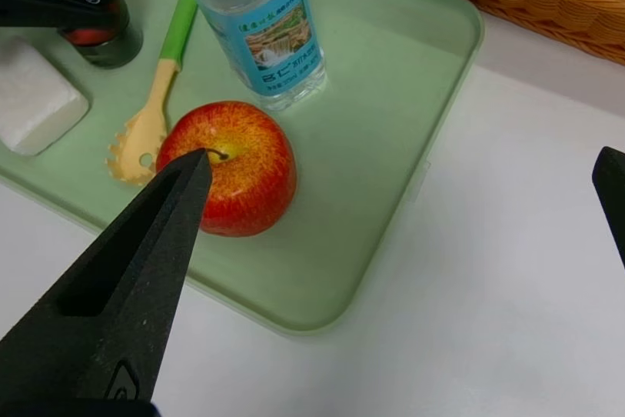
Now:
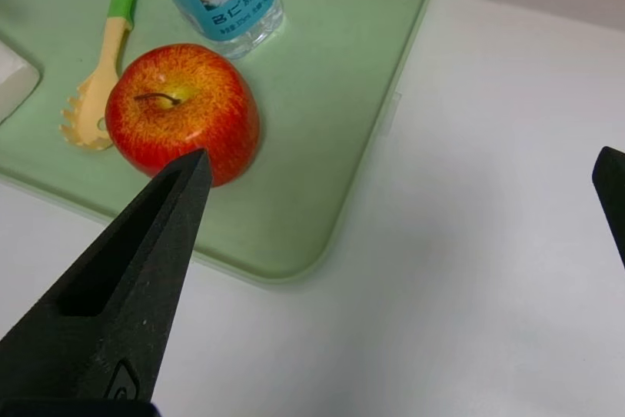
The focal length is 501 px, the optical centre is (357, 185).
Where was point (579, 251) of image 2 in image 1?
[587, 334]
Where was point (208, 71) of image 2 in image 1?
[258, 132]
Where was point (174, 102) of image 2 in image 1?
[222, 157]
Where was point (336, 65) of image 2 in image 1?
[372, 128]
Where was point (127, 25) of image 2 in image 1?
[177, 67]
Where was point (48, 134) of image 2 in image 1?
[91, 163]
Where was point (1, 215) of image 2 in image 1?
[39, 237]
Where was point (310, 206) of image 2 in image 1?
[335, 262]
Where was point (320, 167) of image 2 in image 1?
[349, 225]
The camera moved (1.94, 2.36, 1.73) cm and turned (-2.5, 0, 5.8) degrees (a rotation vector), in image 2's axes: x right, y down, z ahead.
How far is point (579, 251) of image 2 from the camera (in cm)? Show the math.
Same point in image 1: (587, 334)
Lens distortion: small
Without the rotation = (587, 334) rotated by (2.5, 0, -5.8) degrees = (597, 287)
Disparity in y = 287 - 251 = 36 px
Pixels from centre = 287 - 185 = 102 px
Depth = (focal length × move down - pixels from centre × move ahead) / disparity = (501 × 2.36 - 102 × 1.73) / 36 = (1182.36 - 176.46) / 36 = 1005.9 / 36 = 27.9 cm
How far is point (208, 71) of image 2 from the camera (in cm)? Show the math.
Same point in image 1: (258, 132)
Lens distortion: small
Without the rotation = (258, 132) rotated by (2.5, 0, -5.8) degrees = (252, 120)
Disparity in y = 120 - 71 = 49 px
Pixels from centre = 120 - 185 = -65 px
Depth = (focal length × move down - pixels from centre × move ahead) / disparity = (501 × 2.36 - (-65) × 1.73) / 49 = (1182.36 - (-112.45)) / 49 = 1294.81 / 49 = 26.4 cm
